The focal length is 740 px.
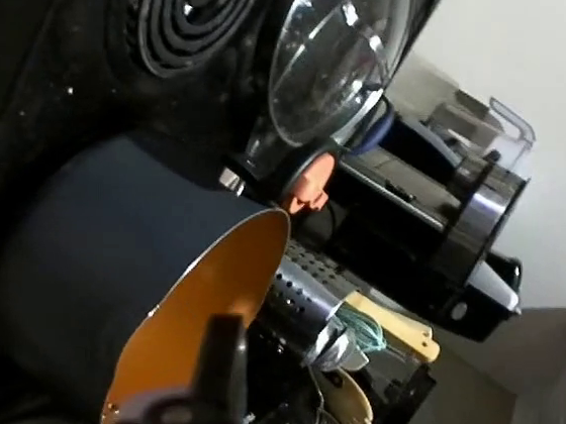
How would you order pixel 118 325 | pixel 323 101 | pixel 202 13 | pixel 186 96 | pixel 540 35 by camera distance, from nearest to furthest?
1. pixel 118 325
2. pixel 202 13
3. pixel 186 96
4. pixel 323 101
5. pixel 540 35

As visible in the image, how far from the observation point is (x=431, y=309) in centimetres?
133.5

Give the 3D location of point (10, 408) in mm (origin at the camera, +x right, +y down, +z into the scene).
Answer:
(-258, 187, 701)

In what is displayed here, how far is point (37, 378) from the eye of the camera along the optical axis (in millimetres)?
523

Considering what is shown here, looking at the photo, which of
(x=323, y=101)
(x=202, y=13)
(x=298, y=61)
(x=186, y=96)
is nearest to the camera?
(x=202, y=13)

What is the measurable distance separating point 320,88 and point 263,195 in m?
0.286

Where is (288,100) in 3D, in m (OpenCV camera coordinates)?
(0.006, -0.112, 0.757)

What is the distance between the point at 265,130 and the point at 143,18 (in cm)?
31.3

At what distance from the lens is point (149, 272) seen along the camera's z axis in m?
0.482

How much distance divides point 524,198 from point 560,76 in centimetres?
32.1

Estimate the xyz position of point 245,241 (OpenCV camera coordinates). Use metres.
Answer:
(-0.032, 0.026, 0.629)

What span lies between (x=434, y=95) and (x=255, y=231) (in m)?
1.488

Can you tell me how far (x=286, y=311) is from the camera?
854mm

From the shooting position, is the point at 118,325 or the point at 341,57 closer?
the point at 118,325

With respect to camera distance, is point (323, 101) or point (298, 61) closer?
point (298, 61)

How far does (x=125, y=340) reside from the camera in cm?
47.4

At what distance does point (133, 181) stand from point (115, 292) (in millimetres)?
83

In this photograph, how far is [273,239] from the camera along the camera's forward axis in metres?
0.626

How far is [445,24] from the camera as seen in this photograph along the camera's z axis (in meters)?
1.965

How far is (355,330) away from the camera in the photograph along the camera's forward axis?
0.832 metres

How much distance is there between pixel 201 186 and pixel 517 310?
0.933 meters

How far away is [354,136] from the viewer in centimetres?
88.1

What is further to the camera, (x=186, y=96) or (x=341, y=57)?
(x=341, y=57)
